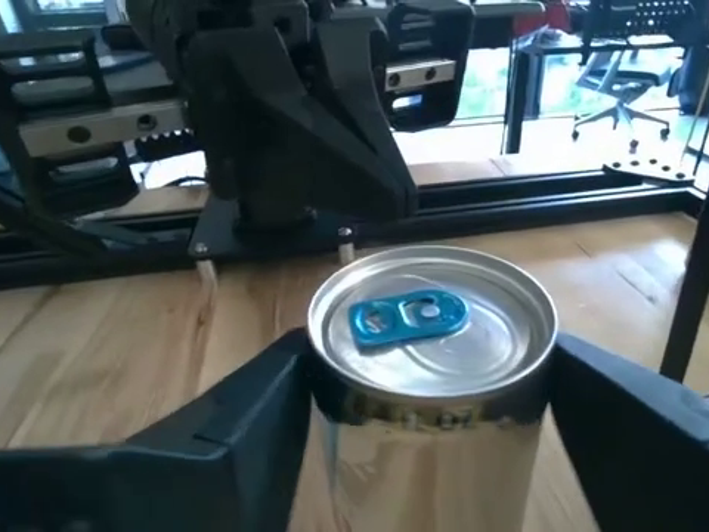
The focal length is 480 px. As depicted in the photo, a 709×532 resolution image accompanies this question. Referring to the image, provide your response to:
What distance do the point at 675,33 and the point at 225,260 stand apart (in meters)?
2.231

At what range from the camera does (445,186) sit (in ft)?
1.460

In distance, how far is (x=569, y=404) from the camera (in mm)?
86

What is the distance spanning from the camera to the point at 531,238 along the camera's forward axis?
0.389m

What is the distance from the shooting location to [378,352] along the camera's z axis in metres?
0.091

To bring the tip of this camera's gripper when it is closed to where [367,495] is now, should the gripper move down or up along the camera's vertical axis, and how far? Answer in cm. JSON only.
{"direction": "down", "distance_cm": 2.6}

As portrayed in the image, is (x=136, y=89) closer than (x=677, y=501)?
No

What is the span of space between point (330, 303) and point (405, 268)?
0.020 metres

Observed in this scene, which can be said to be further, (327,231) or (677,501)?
(327,231)

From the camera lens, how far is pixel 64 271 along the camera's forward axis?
1.248 feet

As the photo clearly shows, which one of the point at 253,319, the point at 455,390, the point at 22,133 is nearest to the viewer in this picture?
the point at 455,390

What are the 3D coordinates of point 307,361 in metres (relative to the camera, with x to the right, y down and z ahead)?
(-0.009, 0.018, 0.092)

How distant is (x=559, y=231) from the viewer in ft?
1.305

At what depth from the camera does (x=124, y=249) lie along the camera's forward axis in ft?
1.255

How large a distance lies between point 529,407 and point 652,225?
1.266ft

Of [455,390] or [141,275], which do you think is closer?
[455,390]

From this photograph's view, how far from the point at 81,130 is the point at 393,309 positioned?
12.0 centimetres

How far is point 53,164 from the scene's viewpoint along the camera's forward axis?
16.1 centimetres

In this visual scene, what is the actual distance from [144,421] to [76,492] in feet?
0.812

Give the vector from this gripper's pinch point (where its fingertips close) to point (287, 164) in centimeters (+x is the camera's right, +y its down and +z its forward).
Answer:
(-4.2, -5.2, 5.3)

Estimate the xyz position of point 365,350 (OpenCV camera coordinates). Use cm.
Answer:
(0.2, 1.6, 9.1)

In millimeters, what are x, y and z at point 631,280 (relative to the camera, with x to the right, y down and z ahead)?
(200, 10, 329)

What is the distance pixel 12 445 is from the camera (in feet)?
0.828

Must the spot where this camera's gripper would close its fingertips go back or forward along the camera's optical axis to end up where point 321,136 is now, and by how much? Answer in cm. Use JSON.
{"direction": "forward", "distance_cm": 3.8}

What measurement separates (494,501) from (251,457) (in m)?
0.052

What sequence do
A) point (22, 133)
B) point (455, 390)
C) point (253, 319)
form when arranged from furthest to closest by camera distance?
point (253, 319)
point (22, 133)
point (455, 390)

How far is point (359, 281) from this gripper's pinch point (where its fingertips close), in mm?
24
